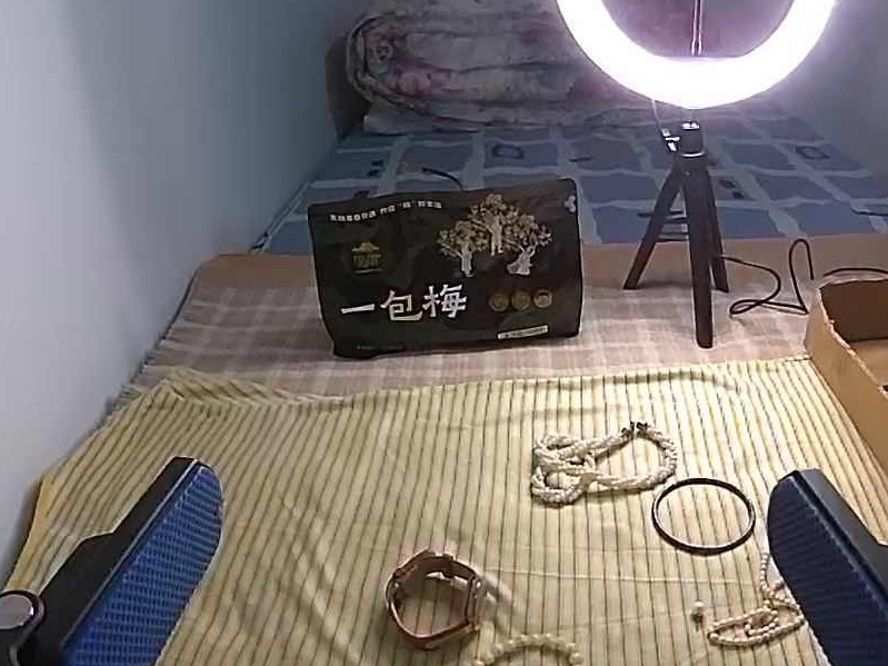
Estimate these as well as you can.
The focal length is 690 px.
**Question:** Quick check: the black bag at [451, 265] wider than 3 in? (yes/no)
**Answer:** Yes.

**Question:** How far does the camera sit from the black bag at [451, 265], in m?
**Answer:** 0.608 m.

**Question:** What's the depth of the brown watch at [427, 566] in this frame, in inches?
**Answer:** 15.3 in.

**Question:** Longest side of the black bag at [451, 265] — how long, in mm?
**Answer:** 237 mm.

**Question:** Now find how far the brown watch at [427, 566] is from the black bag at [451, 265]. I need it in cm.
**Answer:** 28.7 cm.

